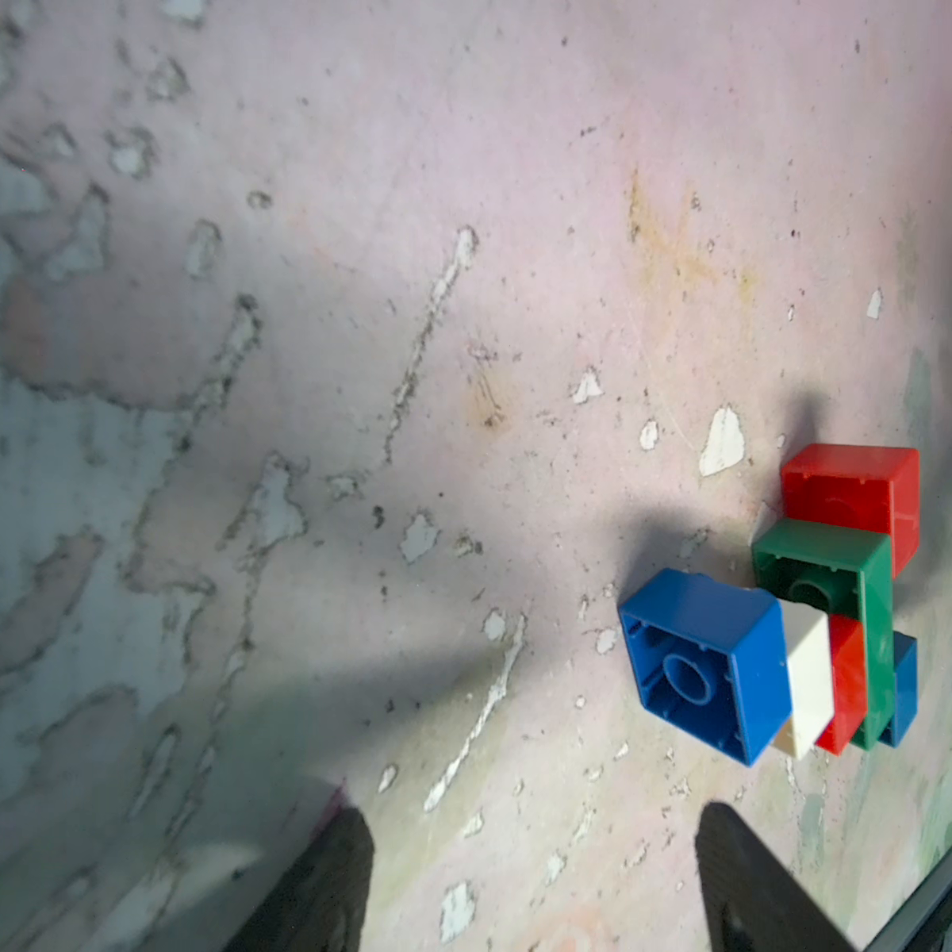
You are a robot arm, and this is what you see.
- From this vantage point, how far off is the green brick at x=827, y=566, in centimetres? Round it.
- 14 centimetres
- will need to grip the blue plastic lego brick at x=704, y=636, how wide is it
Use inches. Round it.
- 2 inches
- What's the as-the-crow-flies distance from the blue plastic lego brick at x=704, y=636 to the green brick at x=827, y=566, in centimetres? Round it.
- 5 centimetres
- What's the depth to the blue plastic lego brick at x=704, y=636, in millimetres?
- 116 millimetres
